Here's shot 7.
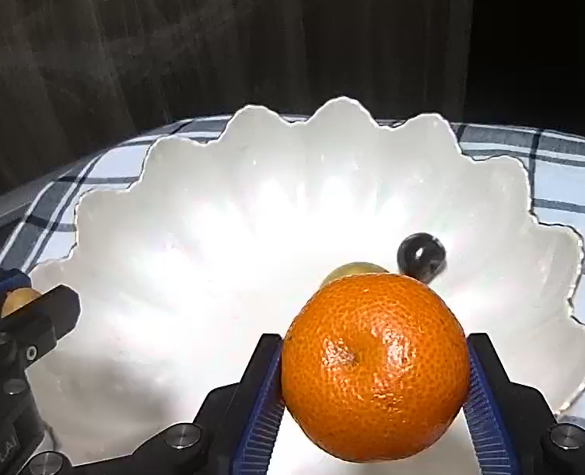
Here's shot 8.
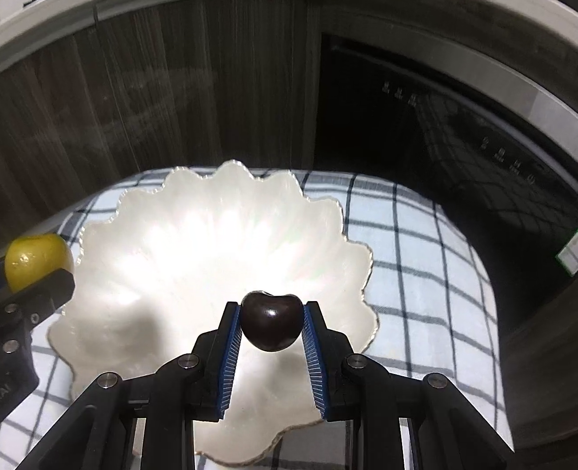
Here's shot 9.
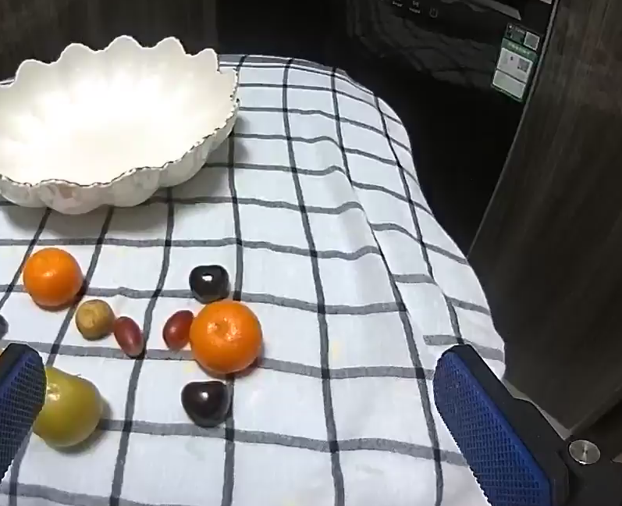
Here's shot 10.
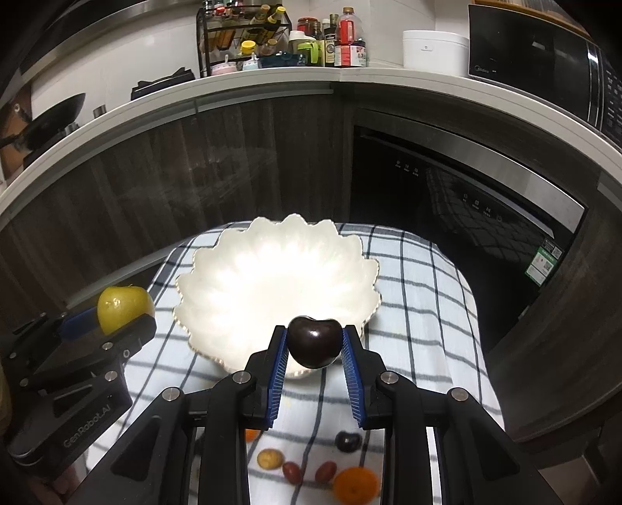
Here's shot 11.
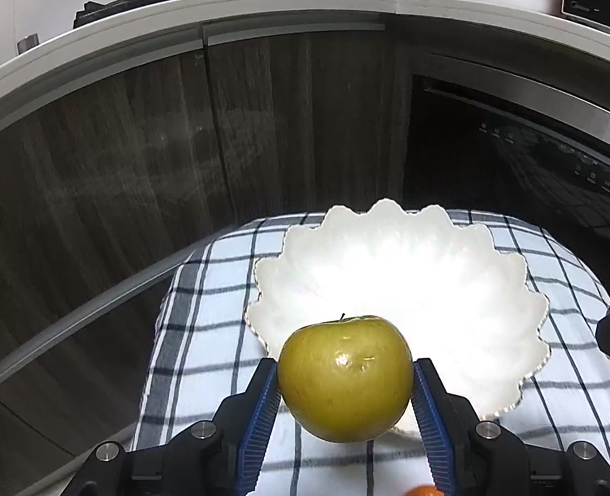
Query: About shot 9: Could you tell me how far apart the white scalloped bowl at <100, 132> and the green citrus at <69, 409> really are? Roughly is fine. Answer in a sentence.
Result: They're about 34cm apart.
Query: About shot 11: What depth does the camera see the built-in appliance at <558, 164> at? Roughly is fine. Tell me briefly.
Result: 43cm from the camera.
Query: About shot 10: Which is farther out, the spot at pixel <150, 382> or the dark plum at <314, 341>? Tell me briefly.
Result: Looks like the spot at pixel <150, 382>.
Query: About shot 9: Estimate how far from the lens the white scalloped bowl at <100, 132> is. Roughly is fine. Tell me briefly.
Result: 47cm from the camera.
